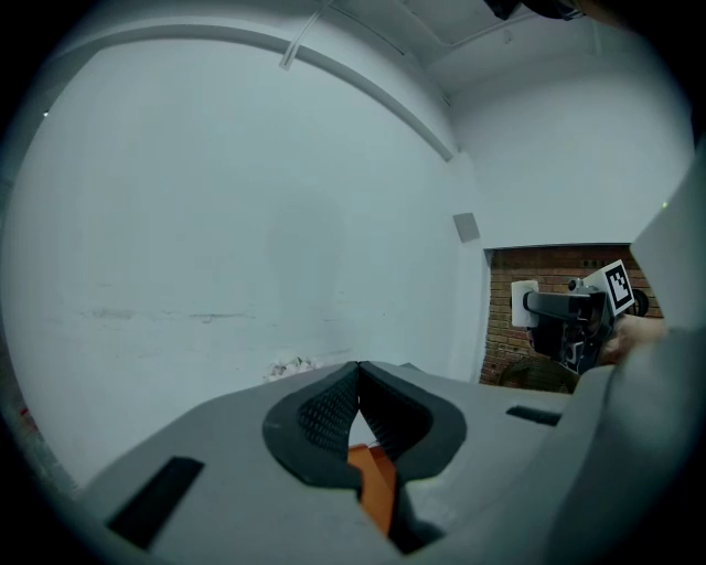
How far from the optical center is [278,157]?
0.399 m

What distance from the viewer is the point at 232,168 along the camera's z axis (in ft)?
1.086

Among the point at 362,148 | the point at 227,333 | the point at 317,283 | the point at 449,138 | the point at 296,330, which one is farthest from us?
the point at 449,138

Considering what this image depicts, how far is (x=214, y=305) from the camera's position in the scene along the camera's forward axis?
13.02 inches

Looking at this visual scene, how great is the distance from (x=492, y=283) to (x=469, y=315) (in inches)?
13.50

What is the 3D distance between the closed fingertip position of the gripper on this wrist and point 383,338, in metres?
0.583

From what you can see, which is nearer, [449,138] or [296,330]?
[296,330]

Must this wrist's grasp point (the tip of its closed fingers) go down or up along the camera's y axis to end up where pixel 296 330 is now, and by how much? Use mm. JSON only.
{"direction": "down", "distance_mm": 87}

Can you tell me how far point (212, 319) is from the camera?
32.6 centimetres

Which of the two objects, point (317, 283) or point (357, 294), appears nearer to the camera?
point (317, 283)

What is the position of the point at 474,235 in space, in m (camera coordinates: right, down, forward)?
(0.861, -0.326, 1.015)

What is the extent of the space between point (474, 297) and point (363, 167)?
43.28 inches

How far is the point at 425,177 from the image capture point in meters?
0.842

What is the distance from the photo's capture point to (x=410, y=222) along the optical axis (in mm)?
750

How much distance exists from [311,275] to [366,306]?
23.6 centimetres

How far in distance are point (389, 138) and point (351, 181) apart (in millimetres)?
415

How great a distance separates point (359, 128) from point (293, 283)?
691mm

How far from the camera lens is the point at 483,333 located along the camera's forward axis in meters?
1.078

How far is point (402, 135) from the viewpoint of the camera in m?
0.729

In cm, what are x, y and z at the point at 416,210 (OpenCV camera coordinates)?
(31.6, -36.1, 77.8)

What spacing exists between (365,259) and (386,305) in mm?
205

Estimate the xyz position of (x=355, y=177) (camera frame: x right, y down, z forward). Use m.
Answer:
(0.007, -0.387, 0.559)

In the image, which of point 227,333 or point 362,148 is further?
point 362,148

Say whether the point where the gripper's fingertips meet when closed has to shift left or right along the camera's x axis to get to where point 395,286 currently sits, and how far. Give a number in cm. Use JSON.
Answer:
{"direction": "right", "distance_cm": 16.6}

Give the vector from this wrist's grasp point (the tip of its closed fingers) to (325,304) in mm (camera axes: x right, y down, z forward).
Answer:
(-94, 17, 398)

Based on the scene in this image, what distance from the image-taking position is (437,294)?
901mm

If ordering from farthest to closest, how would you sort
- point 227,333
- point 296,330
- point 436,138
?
1. point 436,138
2. point 296,330
3. point 227,333
